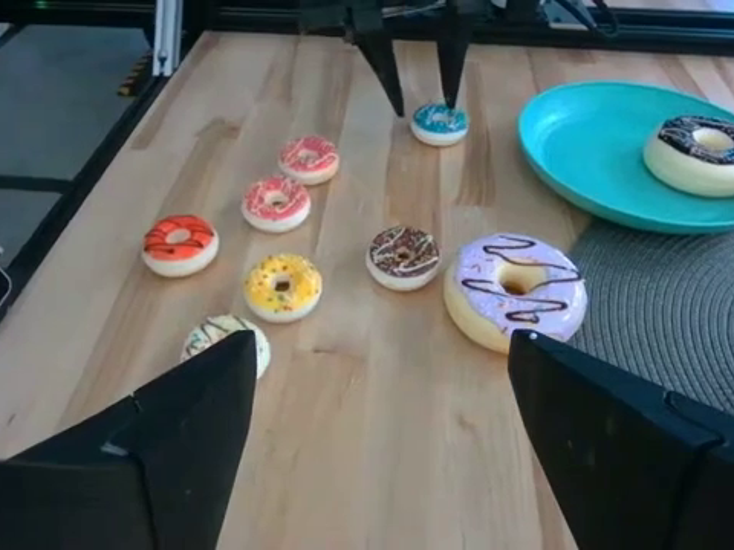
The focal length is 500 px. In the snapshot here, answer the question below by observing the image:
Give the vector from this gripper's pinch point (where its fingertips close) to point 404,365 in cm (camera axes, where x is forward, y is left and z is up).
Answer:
(18.1, -1.5, -3.5)

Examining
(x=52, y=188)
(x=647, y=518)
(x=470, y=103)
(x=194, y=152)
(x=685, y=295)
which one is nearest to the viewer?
(x=647, y=518)

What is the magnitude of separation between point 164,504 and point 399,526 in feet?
0.644

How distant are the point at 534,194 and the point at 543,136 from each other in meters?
0.072

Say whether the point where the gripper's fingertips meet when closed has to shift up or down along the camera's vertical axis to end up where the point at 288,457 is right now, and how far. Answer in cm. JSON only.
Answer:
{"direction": "down", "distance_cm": 7.5}

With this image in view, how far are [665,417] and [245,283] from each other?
266 mm

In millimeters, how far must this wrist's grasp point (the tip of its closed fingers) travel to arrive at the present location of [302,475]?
164

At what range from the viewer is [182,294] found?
319mm

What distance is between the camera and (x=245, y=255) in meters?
0.342

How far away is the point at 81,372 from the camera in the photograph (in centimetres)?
27.9

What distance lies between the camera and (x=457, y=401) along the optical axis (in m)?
0.277

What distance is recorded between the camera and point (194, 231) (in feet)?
1.084

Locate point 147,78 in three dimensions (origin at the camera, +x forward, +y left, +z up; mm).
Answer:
(504, 227, 203)

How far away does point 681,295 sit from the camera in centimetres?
33.0

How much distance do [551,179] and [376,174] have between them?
0.132 meters

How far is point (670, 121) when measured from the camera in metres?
0.407

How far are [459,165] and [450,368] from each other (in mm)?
194

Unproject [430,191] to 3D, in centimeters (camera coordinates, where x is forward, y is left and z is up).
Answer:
(39.5, -4.9, 6.6)

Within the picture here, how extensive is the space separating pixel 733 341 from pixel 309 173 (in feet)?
0.985

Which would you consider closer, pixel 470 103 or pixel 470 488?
pixel 470 488

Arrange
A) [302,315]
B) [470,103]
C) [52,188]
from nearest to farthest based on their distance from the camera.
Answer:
[302,315], [470,103], [52,188]

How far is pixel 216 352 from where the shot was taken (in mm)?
91

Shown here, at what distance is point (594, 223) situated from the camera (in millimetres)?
372

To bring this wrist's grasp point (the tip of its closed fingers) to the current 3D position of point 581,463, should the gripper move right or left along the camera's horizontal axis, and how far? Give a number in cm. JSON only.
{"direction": "right", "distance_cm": 2.9}

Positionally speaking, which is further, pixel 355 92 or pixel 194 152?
pixel 355 92

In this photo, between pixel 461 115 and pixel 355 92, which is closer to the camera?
pixel 461 115

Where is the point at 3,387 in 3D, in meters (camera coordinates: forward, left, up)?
(0.271, 0.204, -0.063)
